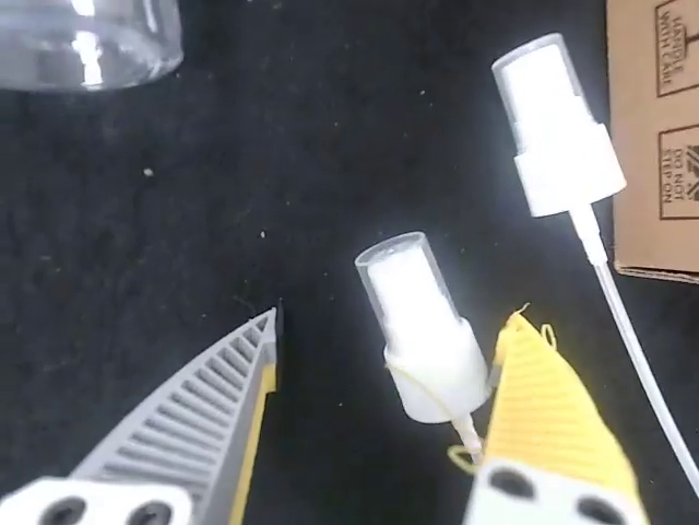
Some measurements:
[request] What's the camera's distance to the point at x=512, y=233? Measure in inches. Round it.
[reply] Roughly 6 in.
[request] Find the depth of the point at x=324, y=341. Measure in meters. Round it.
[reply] Estimated at 0.13 m.
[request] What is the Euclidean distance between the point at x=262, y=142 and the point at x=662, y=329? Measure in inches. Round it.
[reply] Around 5 in, point to point.
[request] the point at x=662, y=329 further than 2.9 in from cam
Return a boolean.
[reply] true
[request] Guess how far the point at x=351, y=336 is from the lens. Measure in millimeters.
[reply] Somewhere near 135 mm.
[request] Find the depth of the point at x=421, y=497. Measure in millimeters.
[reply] Looks like 144 mm.
